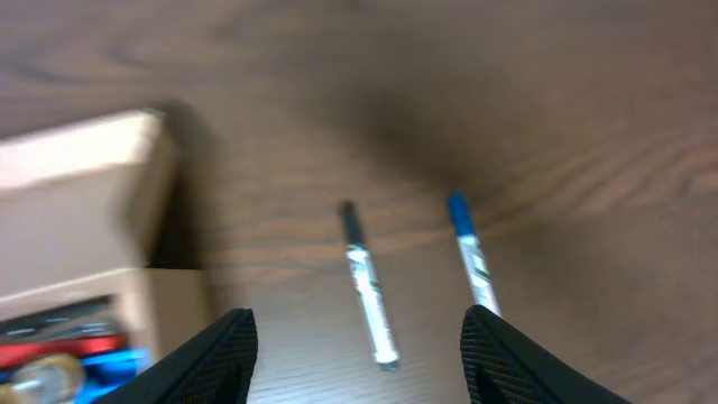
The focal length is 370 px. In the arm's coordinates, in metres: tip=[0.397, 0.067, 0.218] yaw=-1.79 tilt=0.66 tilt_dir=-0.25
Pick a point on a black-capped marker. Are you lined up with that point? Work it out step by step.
Black-capped marker: pixel (369, 291)
Spot straight below the gripper: (350, 301)
Offset right in the picture ≈ 0.015 m
Offset up in the picture ≈ 0.010 m
Picture right, in the arm's axes = (cos(yaw), sin(yaw)) = (cos(-1.79), sin(-1.79)) = (-0.217, -0.976)
Picture up, in the arm's axes = (-sin(yaw), cos(yaw)) = (0.976, -0.217)
Move = offset right · picture right + offset up · picture up = 0.015 · (-0.217, -0.976) + 0.010 · (0.976, -0.217) = (0.007, -0.017) m
New position = tip + move = (0.397, 0.067) + (0.007, -0.017) = (0.404, 0.050) m
Length of the move = √(0.007² + (-0.017)²) = 0.018 m
Lined up (within 0.02 m)? 0.018 < 0.02, so yes
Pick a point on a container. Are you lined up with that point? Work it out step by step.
Container: pixel (79, 181)
Spot straight below the gripper: (350, 301)
Offset right in the picture ≈ -0.235 m
Offset up in the picture ≈ 0.099 m
Picture right, in the arm's axes = (cos(yaw), sin(yaw)) = (cos(-1.79), sin(-1.79)) = (-0.217, -0.976)
Picture up, in the arm's axes = (-sin(yaw), cos(yaw)) = (0.976, -0.217)
Move = offset right · picture right + offset up · picture up = -0.235 · (-0.217, -0.976) + 0.099 · (0.976, -0.217) = (0.148, 0.208) m
New position = tip + move = (0.397, 0.067) + (0.148, 0.208) = (0.545, 0.275) m
Length of the move = √(0.148² + 0.208²) = 0.255 m
Lined up (within 0.02 m)? 0.255 ≥ 0.02, so no
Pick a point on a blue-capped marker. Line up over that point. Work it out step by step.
Blue-capped marker: pixel (471, 257)
Spot straight below the gripper: (350, 301)
Offset right in the picture ≈ 0.106 m
Offset up in the picture ≈ 0.039 m
Picture right, in the arm's axes = (cos(yaw), sin(yaw)) = (cos(-1.79), sin(-1.79)) = (-0.217, -0.976)
Picture up, in the arm's axes = (-sin(yaw), cos(yaw)) = (0.976, -0.217)
Move = offset right · picture right + offset up · picture up = 0.106 · (-0.217, -0.976) + 0.039 · (0.976, -0.217) = (0.015, -0.112) m
New position = tip + move = (0.397, 0.067) + (0.015, -0.112) = (0.412, -0.045) m
Length of the move = √(0.015² + (-0.112)²) = 0.113 m
Lined up before the move (within 0.02 m)? 0.113 ≥ 0.02, so no
